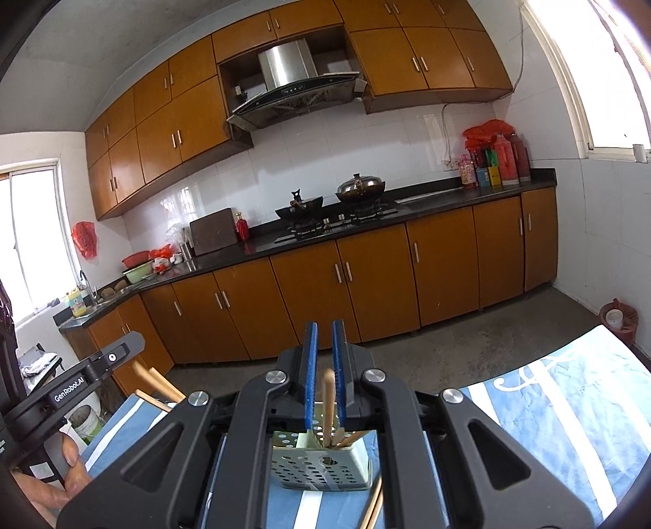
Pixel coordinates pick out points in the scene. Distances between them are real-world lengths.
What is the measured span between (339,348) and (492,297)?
1653 millimetres

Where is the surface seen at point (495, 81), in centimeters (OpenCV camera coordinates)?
(119.3, -128.2, 108.9)

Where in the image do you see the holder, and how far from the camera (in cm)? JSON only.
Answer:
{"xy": [322, 464], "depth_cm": 20.9}

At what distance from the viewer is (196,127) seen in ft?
4.41

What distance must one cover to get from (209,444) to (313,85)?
5.138 feet

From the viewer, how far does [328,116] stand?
64.09 inches

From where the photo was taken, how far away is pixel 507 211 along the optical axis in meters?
1.17

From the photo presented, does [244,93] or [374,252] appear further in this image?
[244,93]

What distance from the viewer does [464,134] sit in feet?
5.02

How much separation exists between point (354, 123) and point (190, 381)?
2269 millimetres

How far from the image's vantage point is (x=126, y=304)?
1.38 meters

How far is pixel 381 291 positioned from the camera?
1.39 m

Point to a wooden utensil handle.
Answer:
[328, 403]

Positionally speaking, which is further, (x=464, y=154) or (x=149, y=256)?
(x=149, y=256)

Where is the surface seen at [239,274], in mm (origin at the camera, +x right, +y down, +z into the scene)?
(-497, 59, 1404)

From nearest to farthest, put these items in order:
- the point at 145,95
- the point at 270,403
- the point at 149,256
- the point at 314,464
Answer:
the point at 270,403
the point at 314,464
the point at 145,95
the point at 149,256

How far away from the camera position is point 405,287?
4.488 ft

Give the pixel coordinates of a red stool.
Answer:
(617, 322)

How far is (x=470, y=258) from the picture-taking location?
128.6cm

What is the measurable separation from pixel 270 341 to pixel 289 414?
1.58m
